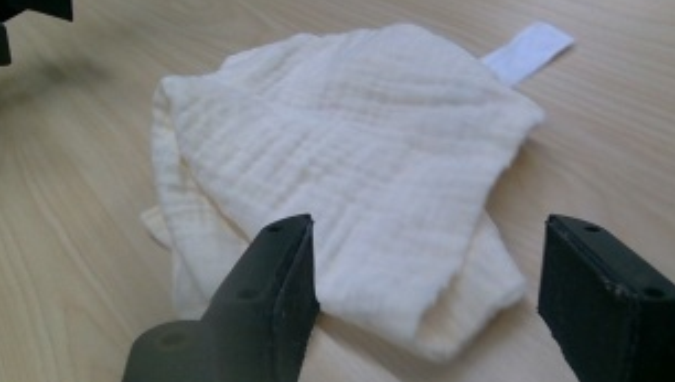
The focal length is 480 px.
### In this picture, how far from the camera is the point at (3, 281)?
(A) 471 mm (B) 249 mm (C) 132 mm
B

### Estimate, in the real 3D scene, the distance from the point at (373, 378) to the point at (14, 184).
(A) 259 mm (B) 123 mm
A

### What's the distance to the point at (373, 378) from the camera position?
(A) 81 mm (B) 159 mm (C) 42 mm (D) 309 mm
B

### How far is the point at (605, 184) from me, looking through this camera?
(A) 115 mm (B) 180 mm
B

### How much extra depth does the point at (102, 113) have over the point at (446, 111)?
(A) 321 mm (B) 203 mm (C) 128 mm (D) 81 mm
C

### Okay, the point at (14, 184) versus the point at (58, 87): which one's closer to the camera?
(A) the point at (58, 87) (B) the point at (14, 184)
B

